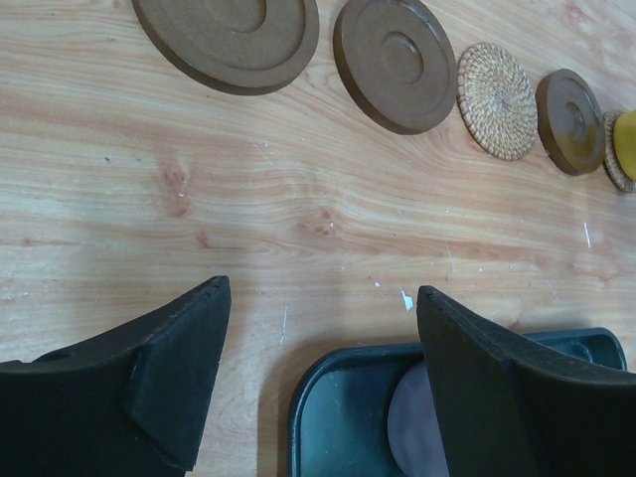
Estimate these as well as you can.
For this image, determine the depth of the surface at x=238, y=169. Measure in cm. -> 22.1 centimetres
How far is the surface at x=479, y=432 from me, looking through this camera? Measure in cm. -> 8.8 centimetres
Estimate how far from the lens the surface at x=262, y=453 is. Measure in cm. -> 20.9 centimetres
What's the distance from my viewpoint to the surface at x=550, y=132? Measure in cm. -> 36.5 centimetres
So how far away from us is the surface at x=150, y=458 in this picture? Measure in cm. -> 8.4 centimetres
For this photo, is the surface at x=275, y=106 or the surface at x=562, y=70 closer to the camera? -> the surface at x=275, y=106
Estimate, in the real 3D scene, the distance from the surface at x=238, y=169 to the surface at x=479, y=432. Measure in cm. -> 17.9 centimetres
